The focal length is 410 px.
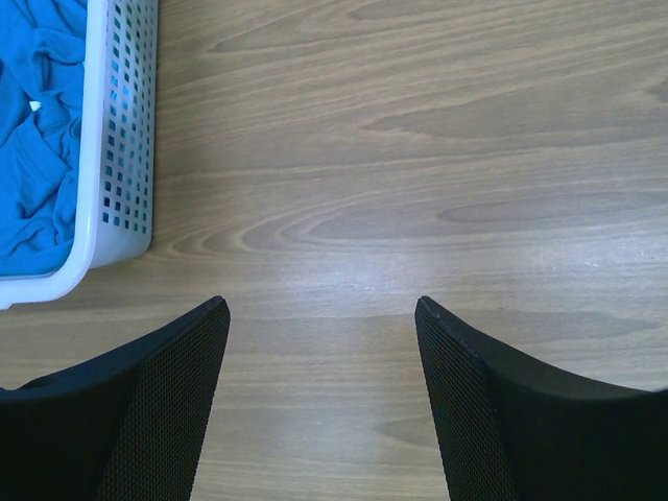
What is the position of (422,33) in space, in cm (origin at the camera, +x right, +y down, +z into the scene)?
(6.4, -16.7, 30.6)

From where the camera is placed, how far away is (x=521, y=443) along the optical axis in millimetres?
66

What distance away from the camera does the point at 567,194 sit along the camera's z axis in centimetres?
27.2

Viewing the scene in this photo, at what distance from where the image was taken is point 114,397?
75 millimetres

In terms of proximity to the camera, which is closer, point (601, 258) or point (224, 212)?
point (601, 258)

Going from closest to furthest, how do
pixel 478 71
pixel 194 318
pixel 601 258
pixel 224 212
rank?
pixel 194 318, pixel 601 258, pixel 478 71, pixel 224 212

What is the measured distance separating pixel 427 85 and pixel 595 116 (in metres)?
0.12

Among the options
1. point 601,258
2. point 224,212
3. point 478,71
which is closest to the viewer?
point 601,258

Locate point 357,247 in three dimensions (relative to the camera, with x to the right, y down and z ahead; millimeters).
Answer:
(15, -6, 304)

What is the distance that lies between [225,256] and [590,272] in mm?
263

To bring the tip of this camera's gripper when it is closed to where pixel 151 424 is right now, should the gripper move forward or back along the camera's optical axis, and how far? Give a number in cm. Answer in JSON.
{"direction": "back", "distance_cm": 5.9}

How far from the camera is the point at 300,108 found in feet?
1.06

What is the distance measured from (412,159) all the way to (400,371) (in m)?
0.15

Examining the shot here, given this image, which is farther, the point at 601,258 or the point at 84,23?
the point at 84,23

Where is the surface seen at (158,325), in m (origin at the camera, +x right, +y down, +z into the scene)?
(-0.149, 0.058, 0.339)

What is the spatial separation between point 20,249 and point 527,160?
13.85 inches

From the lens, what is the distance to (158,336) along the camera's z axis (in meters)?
0.10

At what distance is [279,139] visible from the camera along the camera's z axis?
1.071 ft

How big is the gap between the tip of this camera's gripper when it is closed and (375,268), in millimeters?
154

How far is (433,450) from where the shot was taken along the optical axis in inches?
10.97

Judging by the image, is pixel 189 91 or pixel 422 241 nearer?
pixel 422 241

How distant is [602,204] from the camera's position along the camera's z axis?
0.27 metres

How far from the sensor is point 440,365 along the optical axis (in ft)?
0.38

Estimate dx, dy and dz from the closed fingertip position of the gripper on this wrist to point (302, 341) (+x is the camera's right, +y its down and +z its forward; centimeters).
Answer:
(-2.0, 4.6, 15.9)

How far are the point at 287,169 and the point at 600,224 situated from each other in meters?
0.23

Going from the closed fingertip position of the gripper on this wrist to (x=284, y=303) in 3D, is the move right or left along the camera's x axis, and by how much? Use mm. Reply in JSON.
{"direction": "left", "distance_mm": 34}

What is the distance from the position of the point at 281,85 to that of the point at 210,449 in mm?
296
